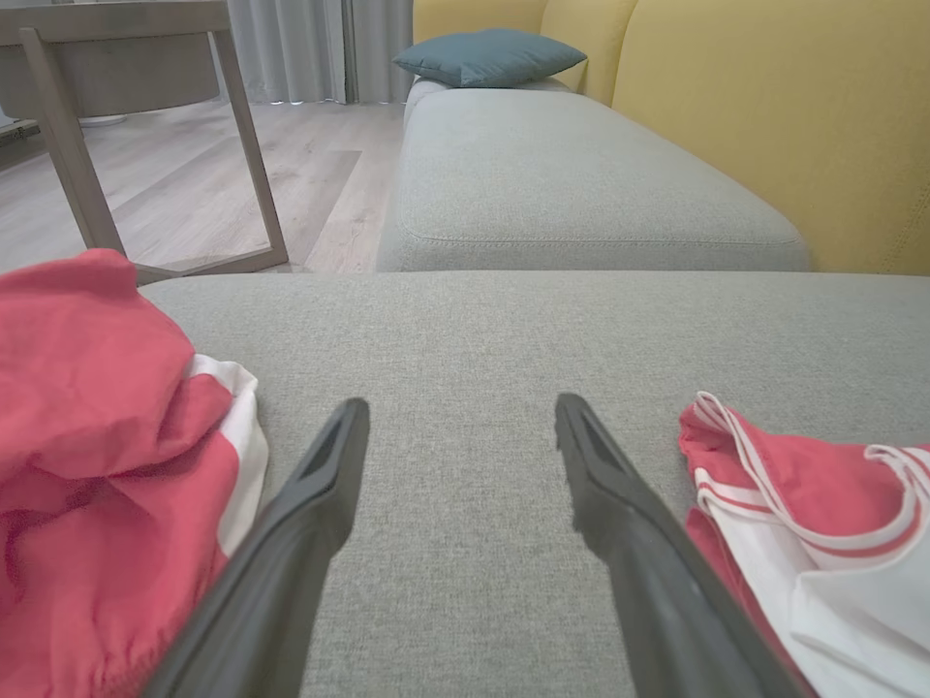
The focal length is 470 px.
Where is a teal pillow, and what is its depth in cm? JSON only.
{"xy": [483, 55], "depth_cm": 144.2}
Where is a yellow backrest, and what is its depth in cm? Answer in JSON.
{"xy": [858, 127], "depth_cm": 56.2}
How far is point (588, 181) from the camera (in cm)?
63.8
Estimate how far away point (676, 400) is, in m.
0.255
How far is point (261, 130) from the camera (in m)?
2.535
